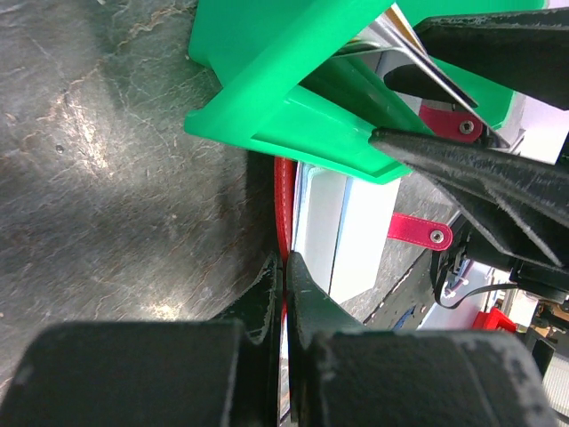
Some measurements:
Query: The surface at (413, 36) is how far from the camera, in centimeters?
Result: About 10.3 cm.
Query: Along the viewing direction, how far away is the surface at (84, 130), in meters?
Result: 0.101 m, roughly.
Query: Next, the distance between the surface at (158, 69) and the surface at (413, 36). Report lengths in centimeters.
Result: Just about 8.0 cm.
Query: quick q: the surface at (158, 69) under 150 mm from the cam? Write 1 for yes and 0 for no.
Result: 1
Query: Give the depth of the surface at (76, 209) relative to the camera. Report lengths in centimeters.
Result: About 10.5 cm from the camera.
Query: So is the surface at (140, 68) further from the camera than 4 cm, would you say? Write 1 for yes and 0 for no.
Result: 1
